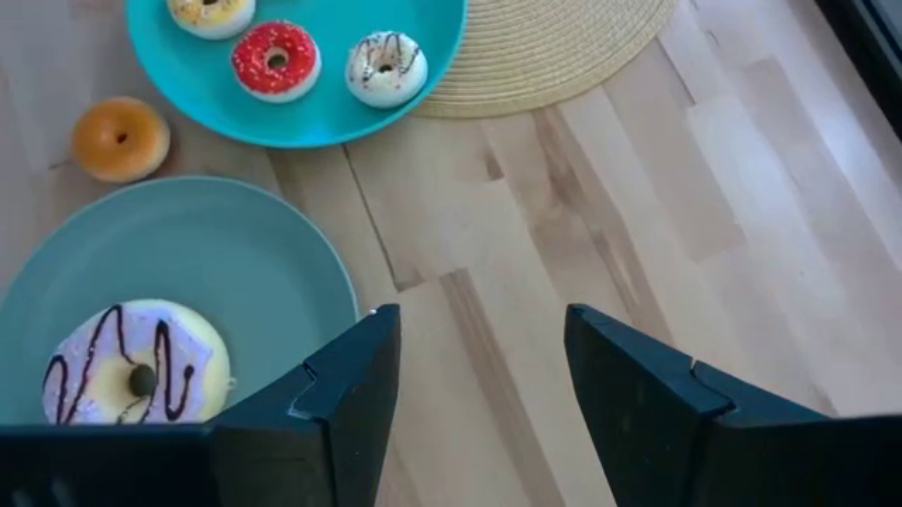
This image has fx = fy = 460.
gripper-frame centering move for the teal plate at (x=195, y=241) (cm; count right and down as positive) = [-15.7, 3.0]
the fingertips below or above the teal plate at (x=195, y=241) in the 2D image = below
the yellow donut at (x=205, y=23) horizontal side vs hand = left
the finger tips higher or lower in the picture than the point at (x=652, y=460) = higher
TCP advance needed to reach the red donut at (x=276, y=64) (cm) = 20.4
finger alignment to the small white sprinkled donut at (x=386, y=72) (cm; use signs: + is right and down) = [-4.7, -6.1]
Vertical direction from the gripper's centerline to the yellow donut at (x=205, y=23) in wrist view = up
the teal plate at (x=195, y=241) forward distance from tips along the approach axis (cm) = 15.3
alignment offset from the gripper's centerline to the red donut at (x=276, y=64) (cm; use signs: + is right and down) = [-11.5, -6.6]
